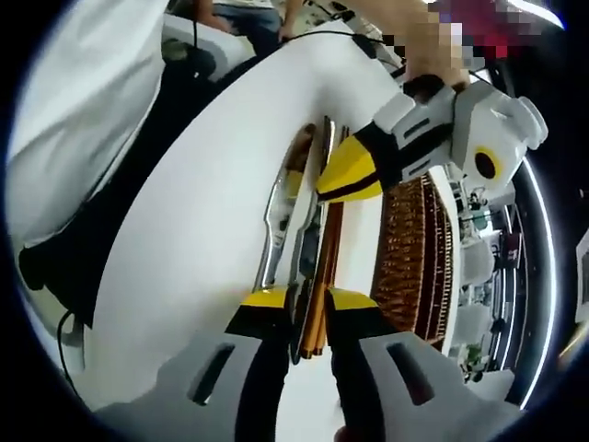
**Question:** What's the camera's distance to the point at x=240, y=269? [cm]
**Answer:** The depth of the point at x=240, y=269 is 10.6 cm.

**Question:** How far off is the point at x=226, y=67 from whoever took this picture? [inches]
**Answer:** Relative to the camera, the point at x=226, y=67 sits at a depth of 10.4 in.

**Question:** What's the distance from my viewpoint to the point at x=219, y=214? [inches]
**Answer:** The depth of the point at x=219, y=214 is 4.1 in.

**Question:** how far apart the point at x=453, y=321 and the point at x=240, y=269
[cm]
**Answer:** The point at x=453, y=321 and the point at x=240, y=269 are 99.5 cm apart.

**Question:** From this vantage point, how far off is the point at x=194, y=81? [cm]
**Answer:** The point at x=194, y=81 appears at a camera distance of 23.4 cm.

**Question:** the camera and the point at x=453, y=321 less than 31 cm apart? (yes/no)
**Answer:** No

